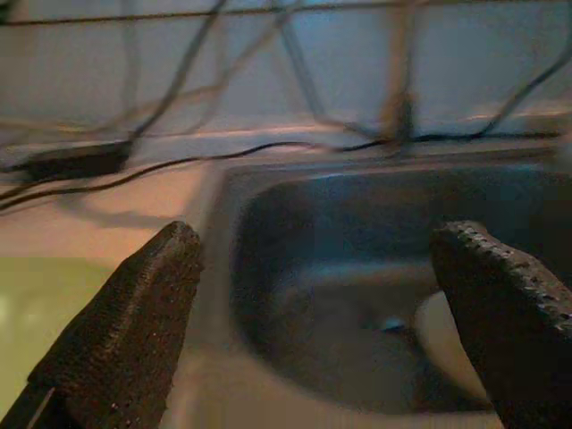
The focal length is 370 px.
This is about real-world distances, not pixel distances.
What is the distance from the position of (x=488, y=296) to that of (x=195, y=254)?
0.070 metres

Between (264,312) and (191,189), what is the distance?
18.1 cm

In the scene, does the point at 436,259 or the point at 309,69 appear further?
the point at 309,69

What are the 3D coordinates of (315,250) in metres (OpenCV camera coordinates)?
(0.040, 0.050, 0.523)

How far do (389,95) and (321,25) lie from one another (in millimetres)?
139

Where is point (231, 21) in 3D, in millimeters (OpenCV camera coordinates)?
(-71, -253, 460)

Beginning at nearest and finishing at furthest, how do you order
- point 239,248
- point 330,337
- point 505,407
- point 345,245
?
point 505,407 < point 239,248 < point 330,337 < point 345,245

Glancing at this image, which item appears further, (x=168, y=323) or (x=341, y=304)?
(x=341, y=304)

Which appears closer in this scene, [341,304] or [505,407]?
[505,407]

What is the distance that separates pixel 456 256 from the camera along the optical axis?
0.088 metres

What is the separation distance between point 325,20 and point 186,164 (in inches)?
10.91

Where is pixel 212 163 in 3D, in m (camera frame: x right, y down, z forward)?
(-0.111, -0.079, 0.532)

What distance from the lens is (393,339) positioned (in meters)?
0.453

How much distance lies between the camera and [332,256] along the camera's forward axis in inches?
21.01

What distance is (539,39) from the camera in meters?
0.506

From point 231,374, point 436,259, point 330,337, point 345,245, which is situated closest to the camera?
point 436,259

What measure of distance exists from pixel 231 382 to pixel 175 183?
1.069 ft

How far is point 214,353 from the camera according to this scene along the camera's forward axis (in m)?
0.225

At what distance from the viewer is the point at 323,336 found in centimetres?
45.9

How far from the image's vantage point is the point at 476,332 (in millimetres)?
80

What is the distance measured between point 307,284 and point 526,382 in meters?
0.463

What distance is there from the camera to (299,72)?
1.649ft

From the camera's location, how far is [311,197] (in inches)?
19.35
